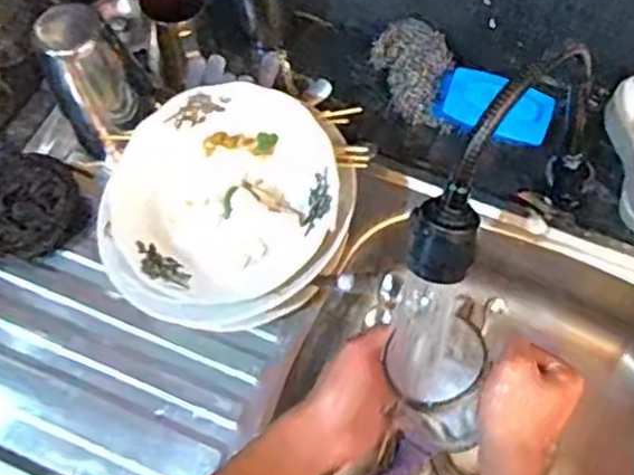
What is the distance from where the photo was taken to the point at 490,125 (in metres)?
0.466

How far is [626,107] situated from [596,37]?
97mm

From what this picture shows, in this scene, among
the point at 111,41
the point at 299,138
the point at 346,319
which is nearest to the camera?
the point at 299,138

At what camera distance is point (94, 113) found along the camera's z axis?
2.269 ft

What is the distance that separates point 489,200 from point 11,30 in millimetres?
506

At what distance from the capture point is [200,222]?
2.087ft

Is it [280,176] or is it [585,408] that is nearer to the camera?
[280,176]

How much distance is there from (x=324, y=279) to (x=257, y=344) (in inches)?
3.53

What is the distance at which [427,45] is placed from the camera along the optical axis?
29.64 inches

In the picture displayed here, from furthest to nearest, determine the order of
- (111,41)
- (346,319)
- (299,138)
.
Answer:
(346,319) > (111,41) > (299,138)

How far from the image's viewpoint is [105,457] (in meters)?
0.680

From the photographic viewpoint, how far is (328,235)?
23.70 inches

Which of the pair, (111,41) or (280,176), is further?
(111,41)

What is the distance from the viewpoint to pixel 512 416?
1.739ft

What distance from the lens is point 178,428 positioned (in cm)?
68.3

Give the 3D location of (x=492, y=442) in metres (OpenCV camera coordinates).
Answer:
(0.124, 0.141, 0.528)

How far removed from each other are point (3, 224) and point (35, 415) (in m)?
0.179

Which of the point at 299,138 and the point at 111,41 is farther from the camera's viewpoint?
the point at 111,41

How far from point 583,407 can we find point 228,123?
0.461m

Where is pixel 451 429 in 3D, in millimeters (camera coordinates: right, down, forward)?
(108, 150, 599)

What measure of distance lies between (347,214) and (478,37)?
263 mm

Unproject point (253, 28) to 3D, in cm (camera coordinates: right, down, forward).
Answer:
(-6.8, -22.7, 79.3)

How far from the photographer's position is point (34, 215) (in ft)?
2.371
